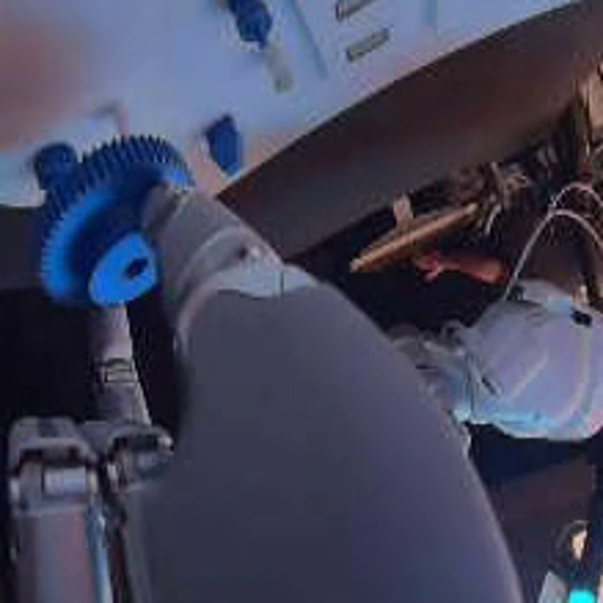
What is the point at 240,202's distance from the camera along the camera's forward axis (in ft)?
1.164

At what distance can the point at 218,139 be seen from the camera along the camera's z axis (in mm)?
210

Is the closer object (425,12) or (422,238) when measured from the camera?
(425,12)

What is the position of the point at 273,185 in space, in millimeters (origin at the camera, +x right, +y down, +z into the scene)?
(-24, -89, 355)

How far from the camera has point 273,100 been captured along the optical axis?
22.0cm

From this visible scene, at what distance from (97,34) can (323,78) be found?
0.450ft

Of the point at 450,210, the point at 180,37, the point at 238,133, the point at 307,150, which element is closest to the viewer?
the point at 180,37

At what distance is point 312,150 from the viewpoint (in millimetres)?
314

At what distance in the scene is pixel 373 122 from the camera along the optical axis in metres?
0.310

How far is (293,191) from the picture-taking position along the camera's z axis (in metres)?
0.395

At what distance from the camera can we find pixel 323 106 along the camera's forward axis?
251mm

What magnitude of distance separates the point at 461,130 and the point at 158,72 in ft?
1.200

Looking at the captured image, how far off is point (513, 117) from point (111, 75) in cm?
45.8

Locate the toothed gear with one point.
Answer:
[108, 218]

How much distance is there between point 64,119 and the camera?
5.44 inches

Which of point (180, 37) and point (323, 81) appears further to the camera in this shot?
point (323, 81)

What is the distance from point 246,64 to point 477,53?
7.28 inches

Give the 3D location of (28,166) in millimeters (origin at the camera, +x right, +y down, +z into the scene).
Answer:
(-129, -60, 147)
